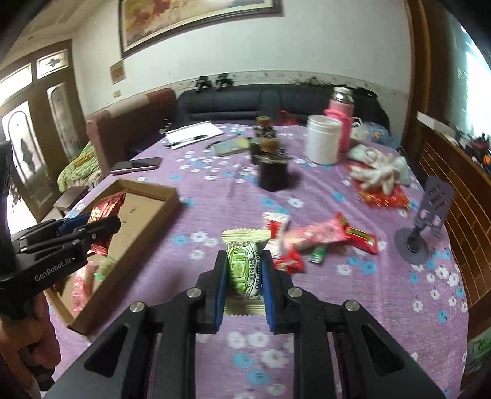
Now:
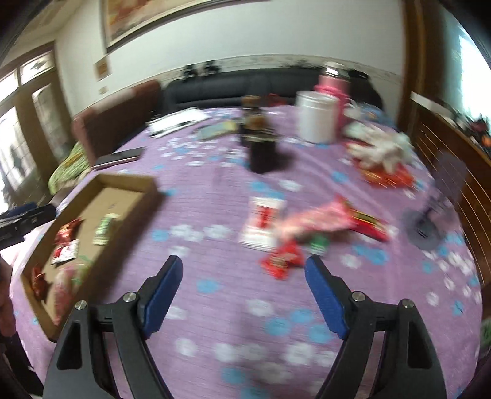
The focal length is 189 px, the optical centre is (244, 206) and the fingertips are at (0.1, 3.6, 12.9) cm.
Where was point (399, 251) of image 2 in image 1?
[387, 264]
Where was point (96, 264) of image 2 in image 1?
[119, 262]
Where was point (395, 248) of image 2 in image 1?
[384, 260]
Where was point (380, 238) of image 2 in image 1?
[371, 251]
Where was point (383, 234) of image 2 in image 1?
[374, 248]
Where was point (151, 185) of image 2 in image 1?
[172, 195]
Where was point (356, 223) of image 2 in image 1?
[350, 238]
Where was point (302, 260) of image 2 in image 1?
[303, 266]
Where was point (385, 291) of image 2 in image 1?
[373, 296]
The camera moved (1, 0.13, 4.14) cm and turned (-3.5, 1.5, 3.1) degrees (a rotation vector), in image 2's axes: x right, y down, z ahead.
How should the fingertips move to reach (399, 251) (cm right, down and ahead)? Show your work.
Match in image 1: (387, 264)
Lens distortion: too large to triangulate
Depth by eye ≈ 16.7 cm
Right of the camera ≈ 18.8 cm
Down from the camera ≈ 5.5 cm
From the fingertips = (right, down, depth) − fingertips = (18.8, 5.5, 16.7) − (0.1, 3.6, 12.9) = (18.7, 1.9, 3.8) cm
Between the fingers? no
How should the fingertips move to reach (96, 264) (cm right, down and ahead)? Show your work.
Match in image 1: (119, 262)
Lens distortion: too large to triangulate
Depth by eye ≈ 17.1 cm
Right of the camera ≈ -18.2 cm
Down from the camera ≈ 7.1 cm
From the fingertips = (right, down, depth) − fingertips = (-18.2, 7.1, 17.1) − (0.1, 3.6, 12.9) = (-18.3, 3.5, 4.2) cm
Between the fingers? no
